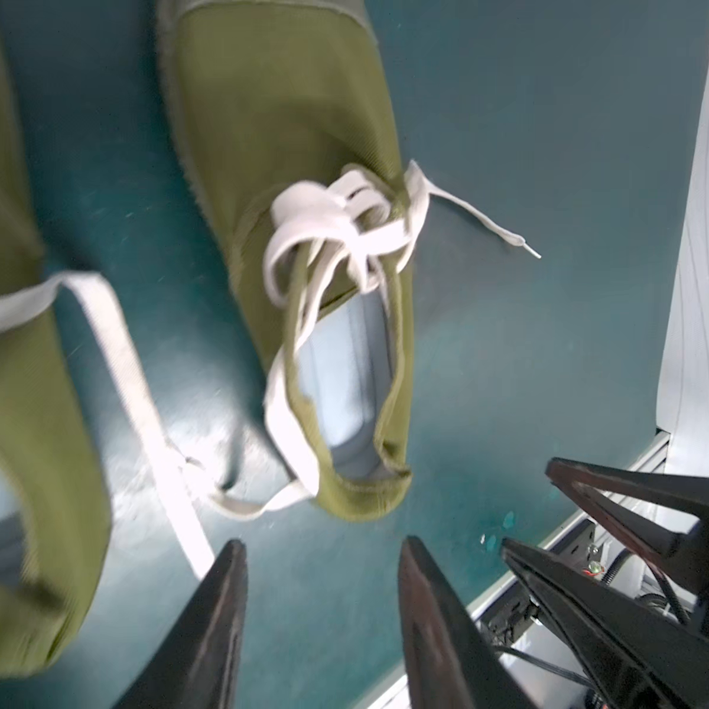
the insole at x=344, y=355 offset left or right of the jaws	right: 0.014 meters
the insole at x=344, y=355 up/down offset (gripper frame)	down: 0.024 meters
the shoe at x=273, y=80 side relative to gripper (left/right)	left
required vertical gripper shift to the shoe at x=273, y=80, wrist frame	up: 0.104 meters
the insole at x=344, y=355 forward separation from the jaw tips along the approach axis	0.146 meters
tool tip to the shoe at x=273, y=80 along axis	0.109 meters
